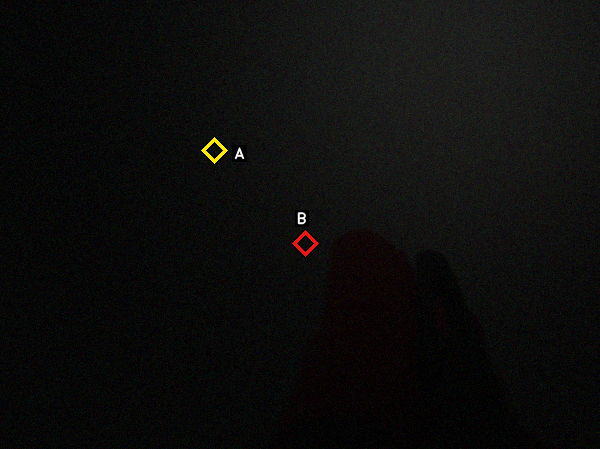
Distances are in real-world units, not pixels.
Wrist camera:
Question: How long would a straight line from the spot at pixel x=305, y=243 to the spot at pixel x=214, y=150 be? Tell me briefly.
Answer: Just about 11.5 cm.

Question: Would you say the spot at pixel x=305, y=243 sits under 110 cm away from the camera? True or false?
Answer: true

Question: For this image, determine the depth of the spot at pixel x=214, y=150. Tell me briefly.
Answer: That's 48.8 cm.

